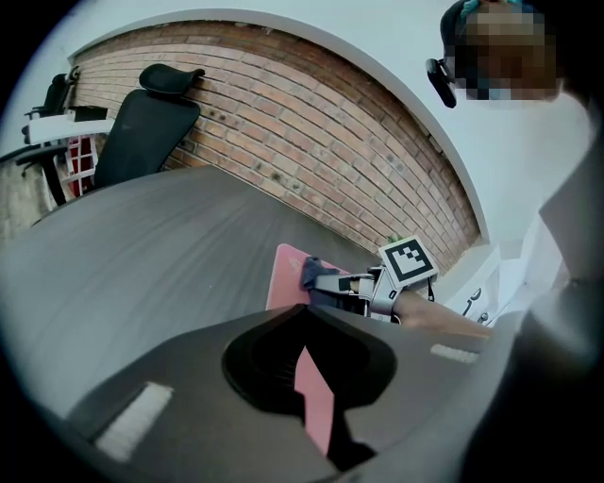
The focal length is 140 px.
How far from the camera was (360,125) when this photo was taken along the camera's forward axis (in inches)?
18.93

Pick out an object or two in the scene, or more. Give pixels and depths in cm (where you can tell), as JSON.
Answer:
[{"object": "cloth", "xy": [311, 271], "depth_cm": 26.8}, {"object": "black office chair", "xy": [142, 133]}]

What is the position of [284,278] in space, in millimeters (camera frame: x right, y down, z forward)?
(-39, 82, 278)

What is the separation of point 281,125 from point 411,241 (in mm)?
606

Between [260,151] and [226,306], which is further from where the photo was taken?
[260,151]

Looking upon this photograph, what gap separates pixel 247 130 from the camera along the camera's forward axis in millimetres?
487

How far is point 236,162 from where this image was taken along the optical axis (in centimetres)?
54.9

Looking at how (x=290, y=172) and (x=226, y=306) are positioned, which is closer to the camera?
(x=226, y=306)

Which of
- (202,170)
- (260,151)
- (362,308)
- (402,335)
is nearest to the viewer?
(402,335)

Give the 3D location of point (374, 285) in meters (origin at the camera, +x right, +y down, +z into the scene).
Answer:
(0.102, 0.069, 0.188)

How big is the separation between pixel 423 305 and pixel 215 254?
1.082ft

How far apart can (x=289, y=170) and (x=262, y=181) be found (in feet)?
0.42

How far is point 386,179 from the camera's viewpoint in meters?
0.59

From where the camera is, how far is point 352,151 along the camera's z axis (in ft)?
1.76

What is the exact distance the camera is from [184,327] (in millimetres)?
121

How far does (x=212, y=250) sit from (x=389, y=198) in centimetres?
74.6

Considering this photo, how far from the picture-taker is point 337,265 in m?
0.45

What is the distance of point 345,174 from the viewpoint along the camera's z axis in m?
0.58
